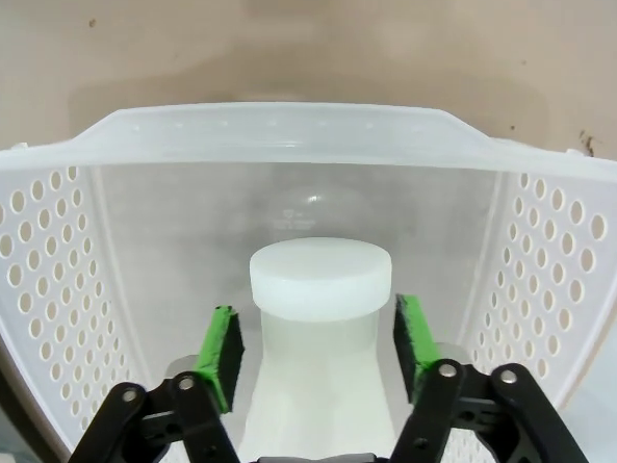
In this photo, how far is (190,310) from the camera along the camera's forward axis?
0.181m

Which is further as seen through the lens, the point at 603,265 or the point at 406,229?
the point at 406,229

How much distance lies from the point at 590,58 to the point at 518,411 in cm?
15.2

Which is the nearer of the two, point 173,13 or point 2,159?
point 2,159

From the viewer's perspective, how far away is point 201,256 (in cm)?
16.8

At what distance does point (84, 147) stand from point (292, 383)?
10.0 cm

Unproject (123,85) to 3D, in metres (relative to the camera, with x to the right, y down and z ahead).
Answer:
(-0.076, -0.060, 0.135)

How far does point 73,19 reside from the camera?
12.1 centimetres

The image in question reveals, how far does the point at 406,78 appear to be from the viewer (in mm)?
135

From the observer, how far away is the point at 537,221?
130 millimetres

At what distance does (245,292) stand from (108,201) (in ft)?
0.254

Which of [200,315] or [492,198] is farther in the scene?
[200,315]

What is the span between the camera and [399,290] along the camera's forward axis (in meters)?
0.175

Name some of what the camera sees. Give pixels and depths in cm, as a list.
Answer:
- flask (318, 274): 12.0 cm
- basket (40, 247): 12.1 cm

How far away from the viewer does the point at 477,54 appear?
128 millimetres

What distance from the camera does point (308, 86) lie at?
136 millimetres

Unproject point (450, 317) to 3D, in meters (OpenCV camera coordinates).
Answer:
(0.073, 0.045, 0.183)

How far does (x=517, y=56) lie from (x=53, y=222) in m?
0.201
